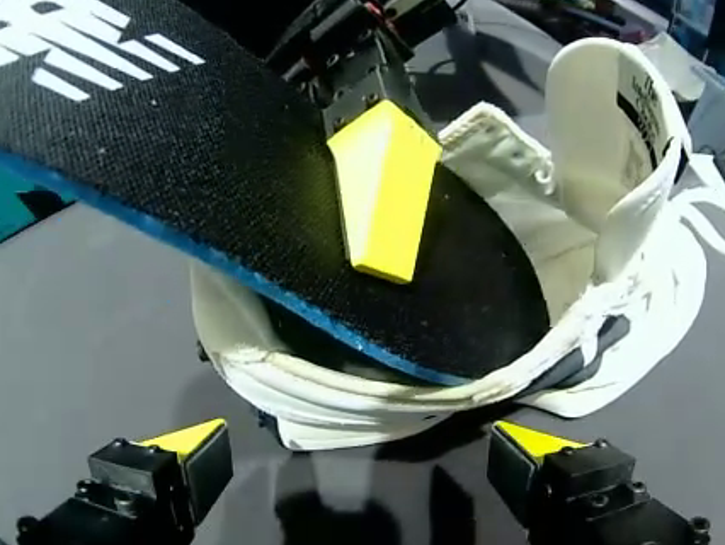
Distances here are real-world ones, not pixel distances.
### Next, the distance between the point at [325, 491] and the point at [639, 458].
181 millimeters

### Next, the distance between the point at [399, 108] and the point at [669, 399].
235 millimeters

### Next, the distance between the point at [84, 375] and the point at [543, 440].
287 millimeters

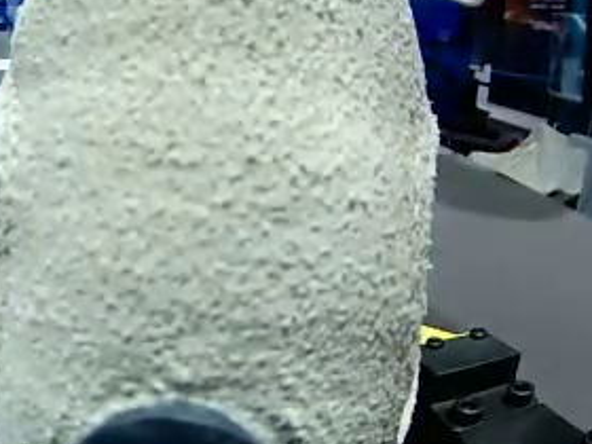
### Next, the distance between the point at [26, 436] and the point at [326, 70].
61 millimeters

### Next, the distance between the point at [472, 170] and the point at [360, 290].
426 millimeters

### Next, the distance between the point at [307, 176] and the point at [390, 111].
16 millimeters

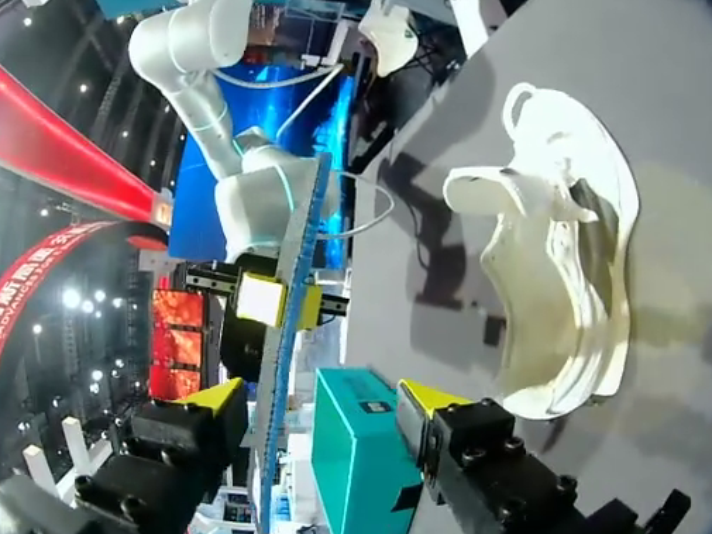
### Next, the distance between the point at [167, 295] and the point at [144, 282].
669 millimeters

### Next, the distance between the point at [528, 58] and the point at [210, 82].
492 millimeters

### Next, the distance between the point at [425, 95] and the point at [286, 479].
6035 millimeters

